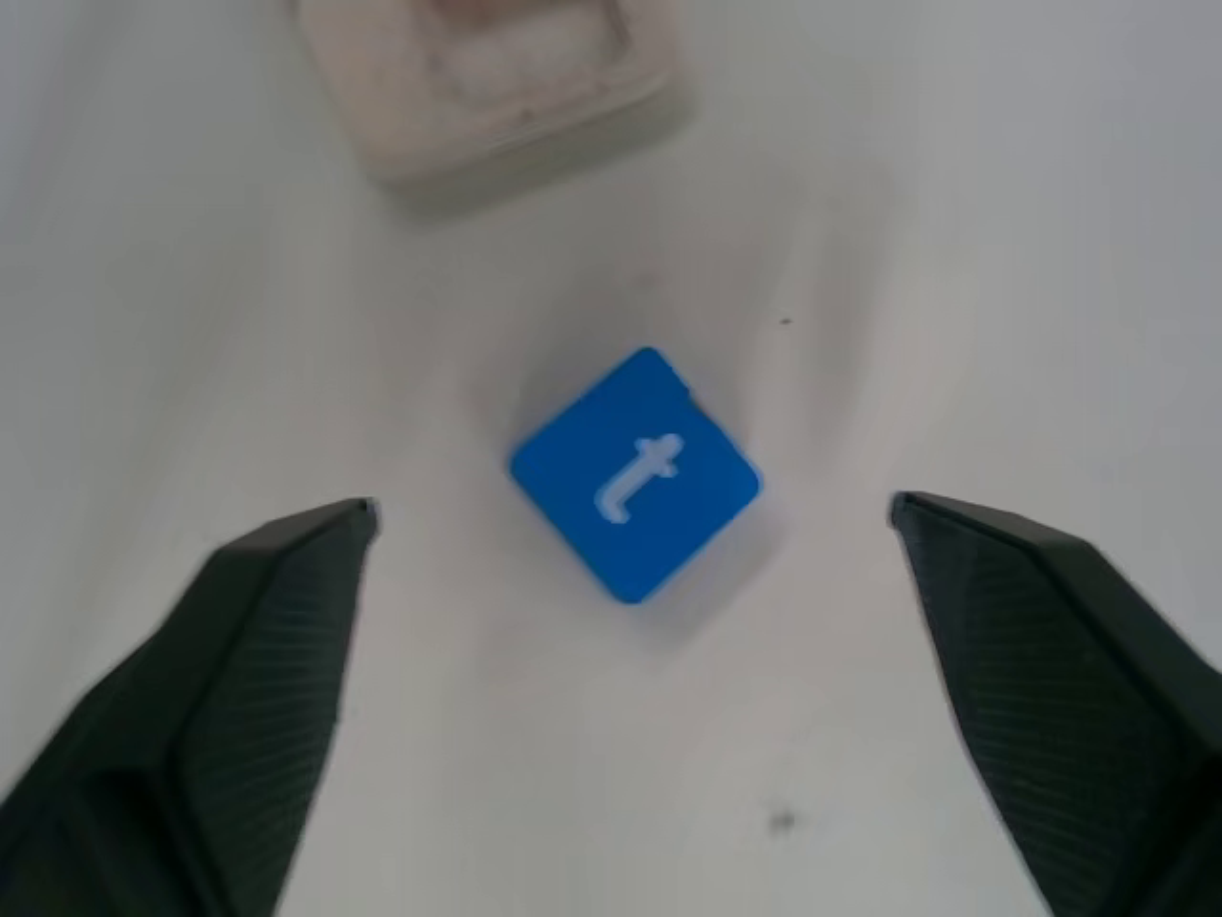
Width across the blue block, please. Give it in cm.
3.2 centimetres
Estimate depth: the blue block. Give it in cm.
13.0 centimetres
